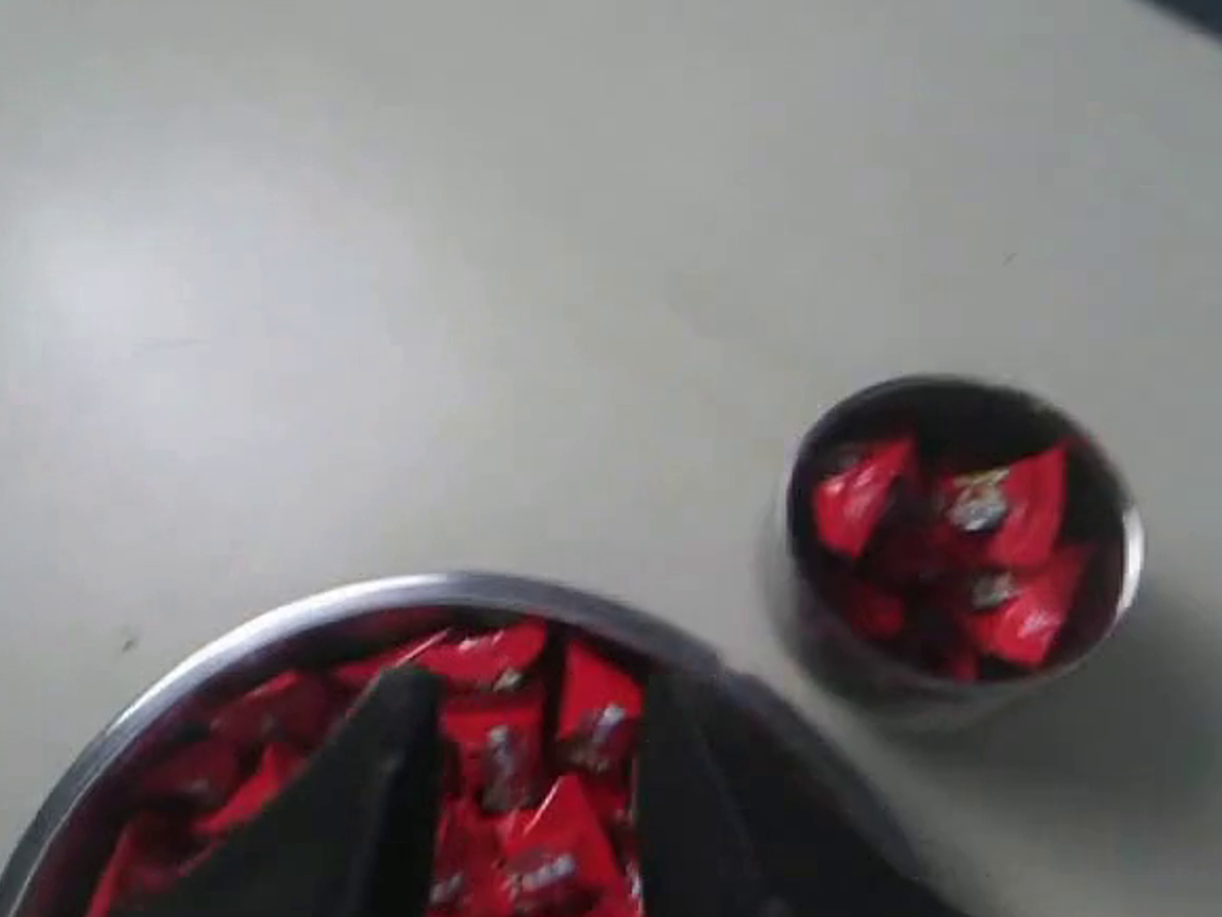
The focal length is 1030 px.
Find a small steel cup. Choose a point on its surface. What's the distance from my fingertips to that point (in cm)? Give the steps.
Where the fingertips would meet: at (540, 737), depth ≈ 12.0 cm
Small steel cup: at (972, 420), depth ≈ 22.0 cm
Forward = object depth - fingertip depth = 22.0 - 12.0 = 10.0 cm
Right of the fingertips ≈ 9.1 cm
Down from the fingertips ≈ -4.1 cm
Straight-line distance = √(forward² + right² + down²) = √(10.0² + 9.1² + (-4.1)²) = 14.1 cm
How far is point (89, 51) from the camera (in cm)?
38.8
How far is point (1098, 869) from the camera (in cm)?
24.6
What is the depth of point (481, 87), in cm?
35.2
